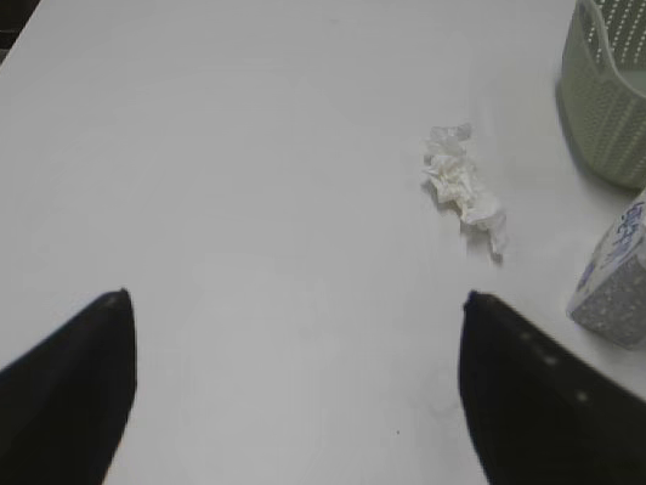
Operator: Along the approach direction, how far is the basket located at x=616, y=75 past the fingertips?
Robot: 261 millimetres
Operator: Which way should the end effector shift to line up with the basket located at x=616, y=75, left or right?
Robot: Right
